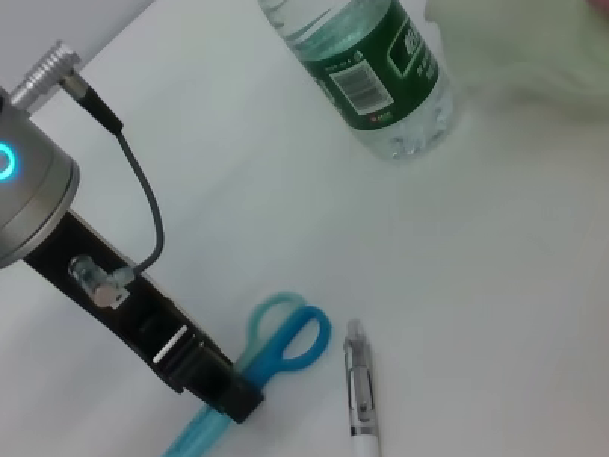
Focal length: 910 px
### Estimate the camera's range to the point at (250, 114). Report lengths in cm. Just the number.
61.8

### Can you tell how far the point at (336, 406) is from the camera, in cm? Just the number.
41.9

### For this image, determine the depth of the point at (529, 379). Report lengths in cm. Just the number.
37.3

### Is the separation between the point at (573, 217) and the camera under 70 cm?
Yes.

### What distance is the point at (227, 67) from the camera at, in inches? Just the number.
26.7

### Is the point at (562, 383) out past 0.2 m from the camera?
Yes.

